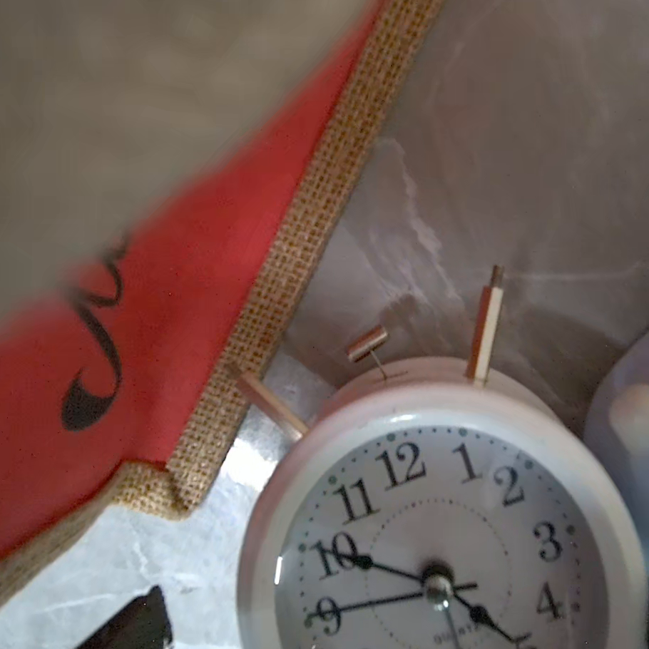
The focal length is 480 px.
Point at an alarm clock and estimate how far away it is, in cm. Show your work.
Position in the image: (443, 571)
Edges: (242, 642), (615, 488)
Size in the image = √((615 - 242)² + (642 - 488)²) = 404 px
Real size ≈ 7.9 cm
Depth = focal length · real size / size in the image = 480 · 7.9 / 404 = 9.4 cm
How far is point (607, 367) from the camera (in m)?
0.135
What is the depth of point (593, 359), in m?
0.135
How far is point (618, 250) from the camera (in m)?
0.133
